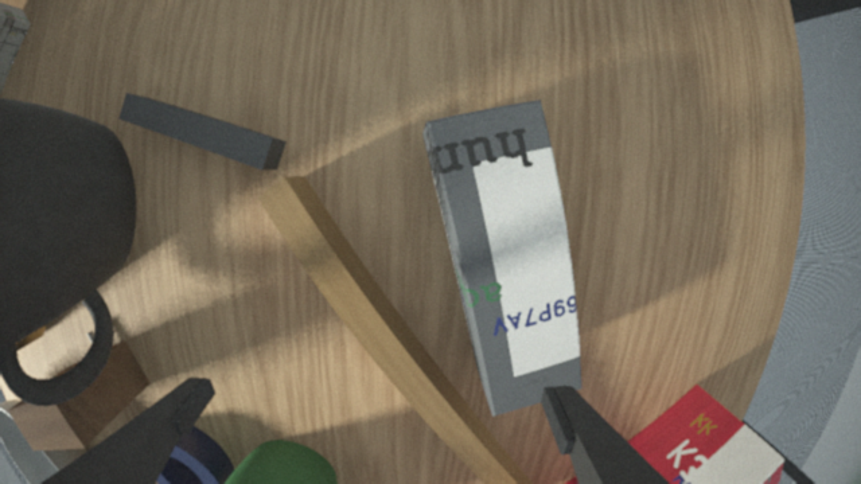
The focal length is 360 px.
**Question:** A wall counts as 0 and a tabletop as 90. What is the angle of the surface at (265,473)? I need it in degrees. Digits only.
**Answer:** 6

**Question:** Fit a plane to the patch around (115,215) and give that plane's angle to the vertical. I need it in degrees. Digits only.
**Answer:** 8

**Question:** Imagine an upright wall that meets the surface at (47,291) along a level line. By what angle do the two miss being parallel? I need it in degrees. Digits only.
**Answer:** 2

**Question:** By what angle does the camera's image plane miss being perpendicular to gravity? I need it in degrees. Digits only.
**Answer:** 12

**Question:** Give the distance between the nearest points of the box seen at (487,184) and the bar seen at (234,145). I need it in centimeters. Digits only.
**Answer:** 5.0

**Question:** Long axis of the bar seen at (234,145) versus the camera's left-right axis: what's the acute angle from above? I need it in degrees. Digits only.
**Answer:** 21

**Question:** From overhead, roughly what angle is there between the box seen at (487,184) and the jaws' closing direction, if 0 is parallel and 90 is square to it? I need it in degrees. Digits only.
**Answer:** 78

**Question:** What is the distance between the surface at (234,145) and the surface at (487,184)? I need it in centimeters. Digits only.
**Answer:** 8.5

